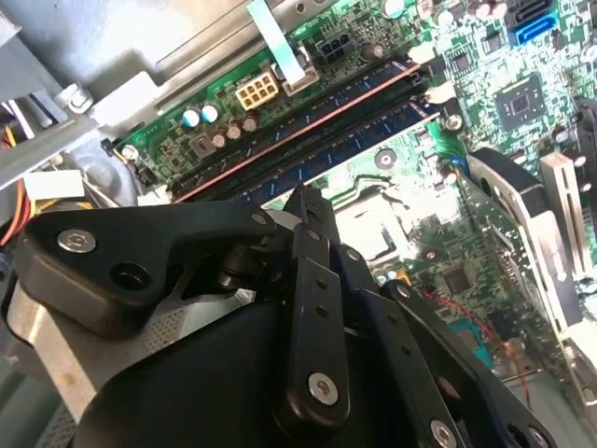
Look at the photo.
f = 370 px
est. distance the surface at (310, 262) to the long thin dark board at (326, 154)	10 cm
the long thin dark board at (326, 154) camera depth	18 cm
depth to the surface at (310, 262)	10 cm
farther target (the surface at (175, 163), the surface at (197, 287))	the surface at (175, 163)
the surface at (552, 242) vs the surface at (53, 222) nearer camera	the surface at (53, 222)
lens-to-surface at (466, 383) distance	9 cm
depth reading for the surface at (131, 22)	18 cm
